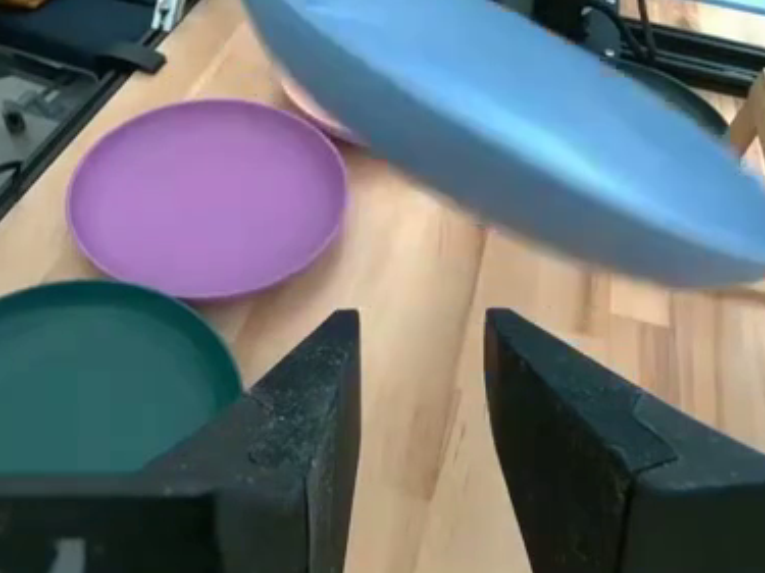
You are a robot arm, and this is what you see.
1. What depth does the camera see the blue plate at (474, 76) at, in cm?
Maybe 26.8 centimetres.
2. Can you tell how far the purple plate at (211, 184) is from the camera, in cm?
50.3 centimetres or so.
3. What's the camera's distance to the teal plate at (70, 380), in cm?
Roughly 38.1 centimetres from the viewpoint.
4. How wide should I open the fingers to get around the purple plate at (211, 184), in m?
I'd put it at 0.197 metres.
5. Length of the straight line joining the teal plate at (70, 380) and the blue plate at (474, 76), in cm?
About 28.7 centimetres apart.
